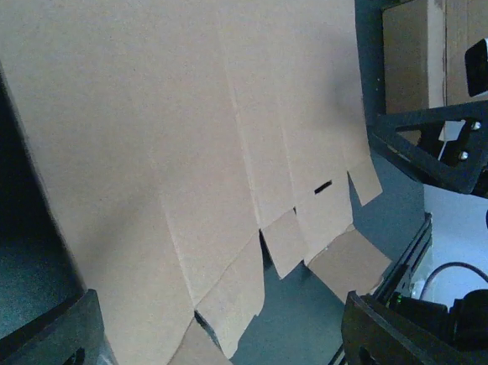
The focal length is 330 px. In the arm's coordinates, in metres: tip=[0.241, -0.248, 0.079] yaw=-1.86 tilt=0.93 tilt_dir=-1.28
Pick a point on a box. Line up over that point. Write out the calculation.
Box: pixel (186, 119)
Spot straight below the gripper: (101, 274)
Offset right in the picture ≈ 0.046 m
Offset up in the picture ≈ 0.076 m
Picture right, in the arm's axes = (cos(yaw), sin(yaw)) = (cos(-1.86), sin(-1.86)) = (-0.285, -0.958)
Picture up, in the arm's axes = (-sin(yaw), cos(yaw)) = (0.958, -0.285)
Move = offset right × picture right + offset up × picture up = 0.046 × (-0.285, -0.958) + 0.076 × (0.958, -0.285) = (0.060, -0.066) m
Goal = tip + move = (0.241, -0.248) + (0.060, -0.066) = (0.301, -0.314) m
Distance to move = √(0.060² + (-0.066)²) = 0.089 m
Lined up already (within 0.02 m)? 0.089 ≥ 0.02, so no
